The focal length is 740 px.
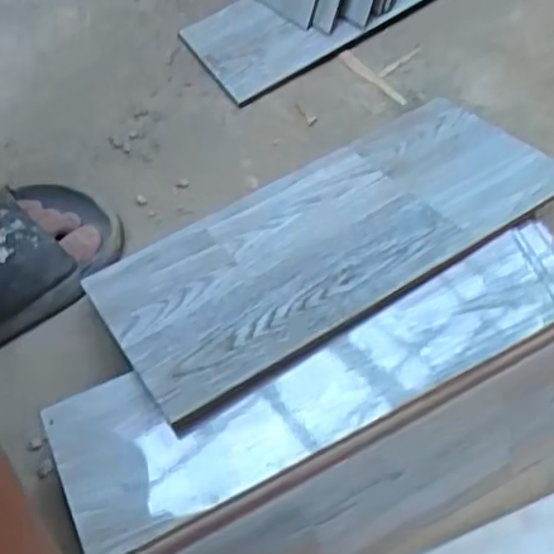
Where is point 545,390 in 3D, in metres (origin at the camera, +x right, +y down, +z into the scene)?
(0.203, 0.085, 0.569)

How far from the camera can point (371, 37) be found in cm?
78.9

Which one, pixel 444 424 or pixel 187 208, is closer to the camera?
pixel 444 424

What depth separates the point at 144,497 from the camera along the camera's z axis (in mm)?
532

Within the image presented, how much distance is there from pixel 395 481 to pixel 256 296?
0.567 feet

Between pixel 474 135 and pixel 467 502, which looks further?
pixel 474 135

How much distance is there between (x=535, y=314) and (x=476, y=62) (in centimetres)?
32.9

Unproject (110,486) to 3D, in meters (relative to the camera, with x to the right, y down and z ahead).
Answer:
(-0.118, 0.147, 0.534)

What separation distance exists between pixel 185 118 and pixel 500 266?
342 millimetres

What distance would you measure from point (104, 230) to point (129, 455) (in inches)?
8.53

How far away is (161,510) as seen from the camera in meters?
0.53

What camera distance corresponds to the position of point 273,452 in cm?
54.4

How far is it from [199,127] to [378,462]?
0.38 metres

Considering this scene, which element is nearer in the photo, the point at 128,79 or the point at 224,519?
the point at 224,519

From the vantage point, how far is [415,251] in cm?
60.1

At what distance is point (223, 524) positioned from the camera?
0.50 m

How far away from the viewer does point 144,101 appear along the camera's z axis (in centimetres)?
74.8

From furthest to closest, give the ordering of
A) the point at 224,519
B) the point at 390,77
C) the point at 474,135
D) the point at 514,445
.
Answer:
the point at 390,77 > the point at 474,135 > the point at 514,445 > the point at 224,519

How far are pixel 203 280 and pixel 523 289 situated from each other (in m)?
0.26

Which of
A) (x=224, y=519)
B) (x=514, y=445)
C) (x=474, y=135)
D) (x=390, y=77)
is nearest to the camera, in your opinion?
(x=224, y=519)

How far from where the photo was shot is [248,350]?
1.810 feet

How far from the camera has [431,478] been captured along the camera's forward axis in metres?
0.56

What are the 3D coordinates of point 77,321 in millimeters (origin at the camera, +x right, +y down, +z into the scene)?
(-172, 38, 644)
